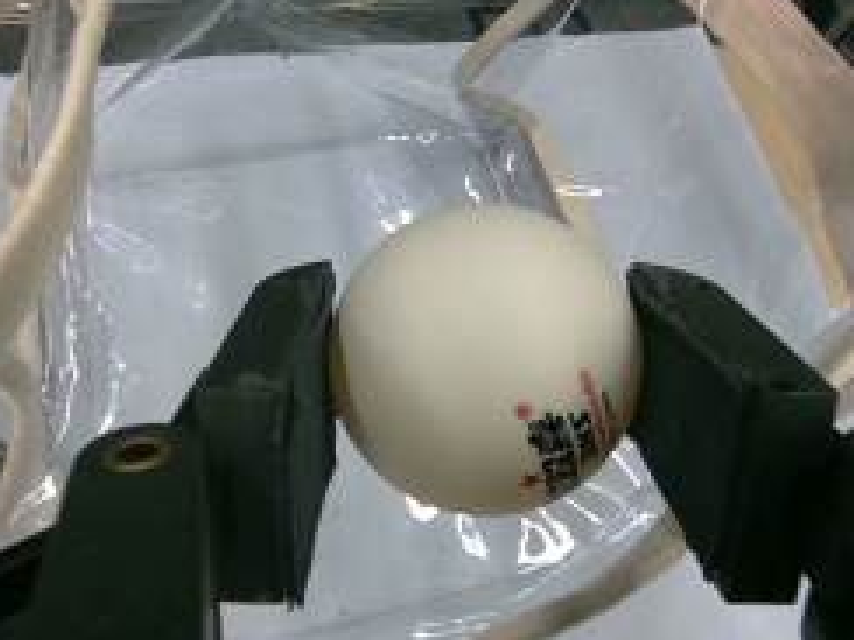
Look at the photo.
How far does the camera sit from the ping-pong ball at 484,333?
The ping-pong ball at 484,333 sits about 3.2 inches away.
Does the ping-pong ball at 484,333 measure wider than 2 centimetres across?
Yes
